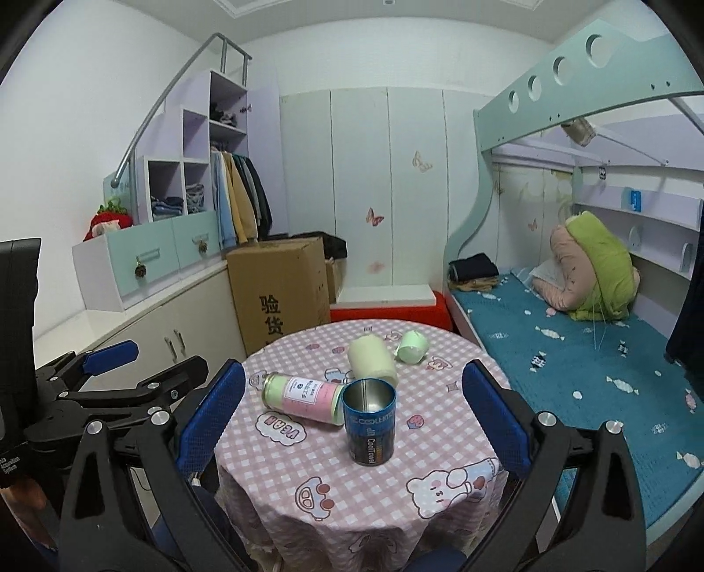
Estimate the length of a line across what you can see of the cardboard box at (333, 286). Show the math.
Physical size: about 29.6 cm
Opposite edges: (332, 303), (336, 259)
Size in pixels = sqrt((336 - 332)^2 + (303 - 259)^2) = 44 px
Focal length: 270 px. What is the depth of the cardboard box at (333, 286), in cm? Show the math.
Distance = focal length * physical size / size in pixels = 270 * 29.6 / 44 = 181.6 cm
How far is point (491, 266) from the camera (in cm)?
158.5
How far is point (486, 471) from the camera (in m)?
0.267
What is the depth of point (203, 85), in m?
1.093
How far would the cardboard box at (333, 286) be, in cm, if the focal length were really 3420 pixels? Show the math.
Distance = focal length * physical size / size in pixels = 3420 * 29.6 / 44 = 2300.7 cm
